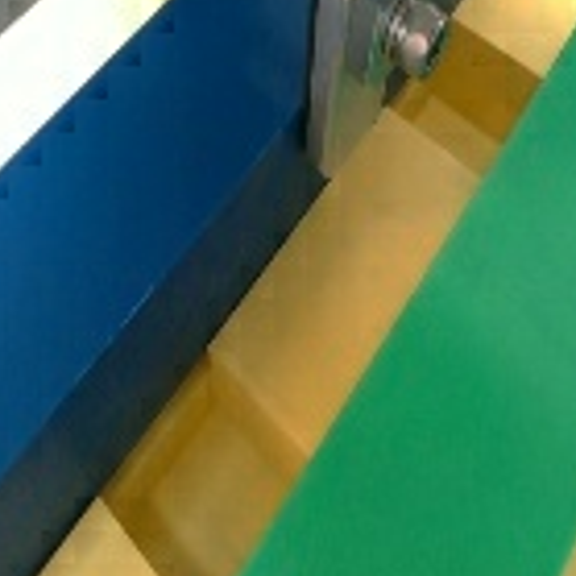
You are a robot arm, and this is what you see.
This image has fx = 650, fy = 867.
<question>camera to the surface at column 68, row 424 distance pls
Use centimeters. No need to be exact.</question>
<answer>I'd estimate 12 centimeters.</answer>
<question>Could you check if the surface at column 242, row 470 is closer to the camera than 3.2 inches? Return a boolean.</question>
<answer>false</answer>
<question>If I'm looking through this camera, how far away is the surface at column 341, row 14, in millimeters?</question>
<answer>The depth is 115 millimeters.</answer>
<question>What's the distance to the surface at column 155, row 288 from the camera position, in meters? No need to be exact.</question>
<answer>About 0.12 meters from the camera.</answer>
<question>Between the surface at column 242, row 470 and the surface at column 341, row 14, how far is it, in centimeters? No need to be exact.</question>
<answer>Looks like 8 centimeters.</answer>
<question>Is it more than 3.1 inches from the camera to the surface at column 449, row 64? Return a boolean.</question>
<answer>true</answer>
